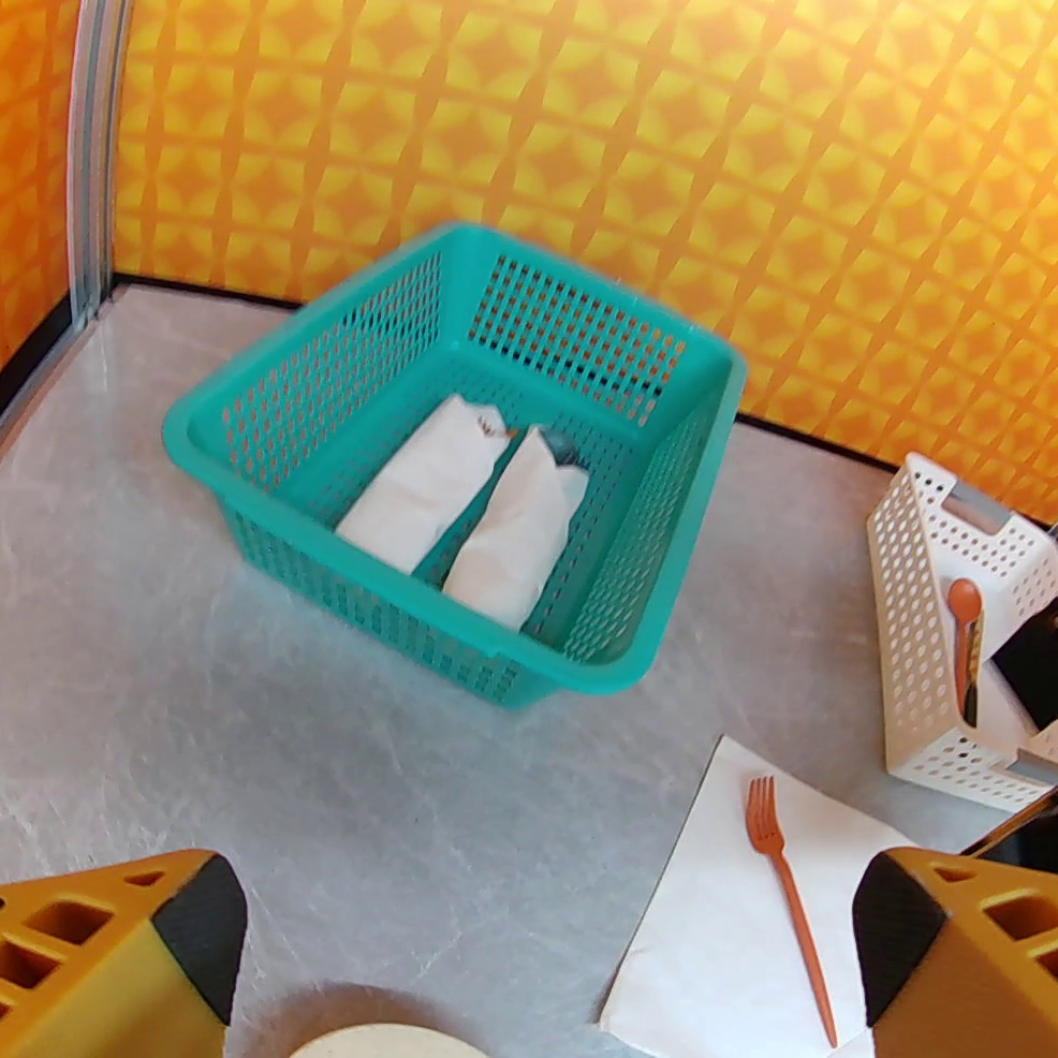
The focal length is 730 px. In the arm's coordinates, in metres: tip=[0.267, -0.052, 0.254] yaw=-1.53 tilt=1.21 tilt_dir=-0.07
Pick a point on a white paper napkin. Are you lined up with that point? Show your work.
White paper napkin: at (709, 980)
Where the gripper would land if lowered vertically: (347, 988)
Gap right in the image ~ 0.184 m
Gap up in the image ~ 0.002 m
Image right, in the arm's axes = (cos(yaw), sin(yaw)) = (cos(-1.53), sin(-1.53)) = (0.041, -0.999)
Image up, in the arm's axes = (-sin(yaw), cos(yaw)) = (0.999, 0.041)
Move = gap right * image right + gap up * image up = 0.184 * (0.041, -0.999) + 0.002 * (0.999, 0.041) = (0.010, -0.184) m
New position = tip + move = (0.267, -0.052) + (0.010, -0.184) = (0.277, -0.236) m
Distance to move = sqrt(0.010**2 + (-0.184)**2) = 0.184 m
Lined up (within 0.02 m)? 0.184 >= 0.02, so no
